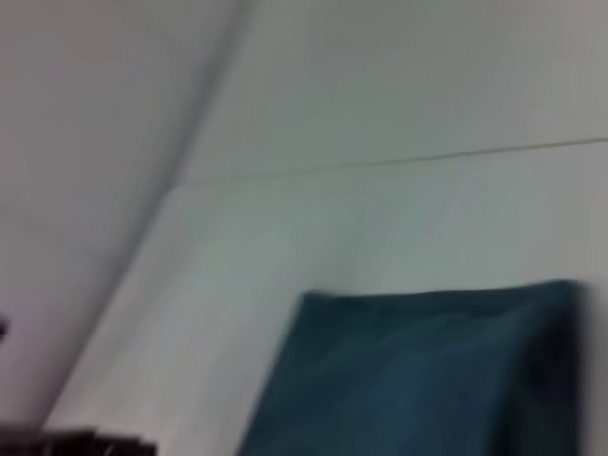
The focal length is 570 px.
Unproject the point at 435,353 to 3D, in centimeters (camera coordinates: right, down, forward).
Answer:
(8.8, 8.7, 40.6)

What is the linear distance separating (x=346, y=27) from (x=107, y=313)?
1.755 ft

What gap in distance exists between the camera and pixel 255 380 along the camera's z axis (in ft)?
1.792

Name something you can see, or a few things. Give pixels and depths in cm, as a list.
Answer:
- shirt (427, 379): 39.8 cm
- table (285, 237): 63.5 cm

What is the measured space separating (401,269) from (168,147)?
22.31 inches

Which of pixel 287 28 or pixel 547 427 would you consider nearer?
pixel 547 427

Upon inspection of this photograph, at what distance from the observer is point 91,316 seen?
0.872 meters

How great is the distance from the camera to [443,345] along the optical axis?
0.407 metres

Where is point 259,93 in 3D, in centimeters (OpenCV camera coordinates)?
(-7.6, -20.7, 87.6)

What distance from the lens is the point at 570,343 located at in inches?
14.21

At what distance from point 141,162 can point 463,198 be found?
582 millimetres

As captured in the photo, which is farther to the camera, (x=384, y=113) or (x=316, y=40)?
(x=316, y=40)

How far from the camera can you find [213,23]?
3.237ft

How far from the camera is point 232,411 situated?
1.794 feet

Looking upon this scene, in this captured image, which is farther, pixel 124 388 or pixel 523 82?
pixel 124 388

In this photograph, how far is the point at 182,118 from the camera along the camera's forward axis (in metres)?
0.952

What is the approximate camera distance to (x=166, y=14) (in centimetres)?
92.5

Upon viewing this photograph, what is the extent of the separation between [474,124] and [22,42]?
2.029 ft
